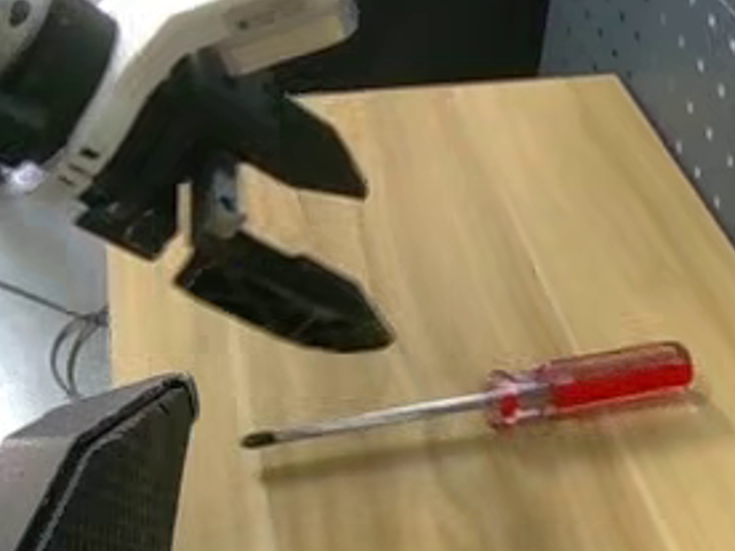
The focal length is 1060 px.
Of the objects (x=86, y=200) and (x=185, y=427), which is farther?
(x=86, y=200)

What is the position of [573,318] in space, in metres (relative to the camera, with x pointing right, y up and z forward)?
(0.089, -0.019, 0.440)

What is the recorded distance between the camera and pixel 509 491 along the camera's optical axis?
373mm

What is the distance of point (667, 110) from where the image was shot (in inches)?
21.78

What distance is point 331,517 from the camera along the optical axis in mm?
365

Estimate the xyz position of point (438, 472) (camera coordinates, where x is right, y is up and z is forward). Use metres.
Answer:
(0.027, -0.073, 0.380)

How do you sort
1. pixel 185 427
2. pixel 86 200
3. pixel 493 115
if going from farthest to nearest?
pixel 493 115
pixel 86 200
pixel 185 427

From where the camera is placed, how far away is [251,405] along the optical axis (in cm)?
40.4

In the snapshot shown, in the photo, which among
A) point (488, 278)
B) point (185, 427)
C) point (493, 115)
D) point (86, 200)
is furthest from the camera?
point (493, 115)

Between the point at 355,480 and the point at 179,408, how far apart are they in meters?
0.281

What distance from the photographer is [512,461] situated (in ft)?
1.256

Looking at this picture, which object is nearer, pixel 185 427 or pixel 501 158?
pixel 185 427

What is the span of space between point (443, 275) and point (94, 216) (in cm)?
18.3

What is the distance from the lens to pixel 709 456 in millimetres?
384

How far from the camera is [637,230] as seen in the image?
48.5cm

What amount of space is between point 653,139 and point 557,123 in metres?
0.051

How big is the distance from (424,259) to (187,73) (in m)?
0.186

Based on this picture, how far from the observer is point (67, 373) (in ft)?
4.845

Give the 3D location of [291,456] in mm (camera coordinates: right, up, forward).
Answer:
(-27, -67, 386)

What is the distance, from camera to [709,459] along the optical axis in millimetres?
383

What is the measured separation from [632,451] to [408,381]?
0.091 metres

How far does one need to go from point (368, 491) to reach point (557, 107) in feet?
0.908
